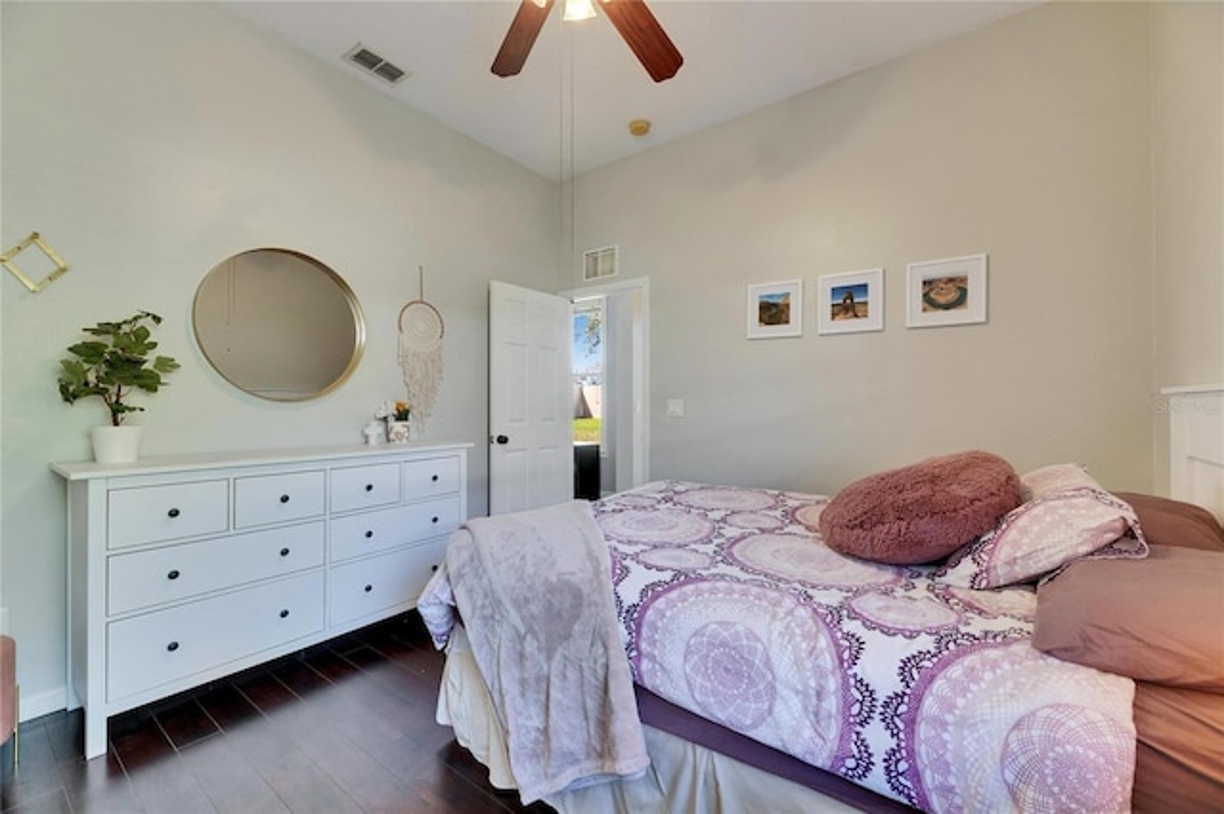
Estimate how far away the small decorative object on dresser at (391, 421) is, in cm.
292.2
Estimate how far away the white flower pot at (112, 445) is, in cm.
190.1
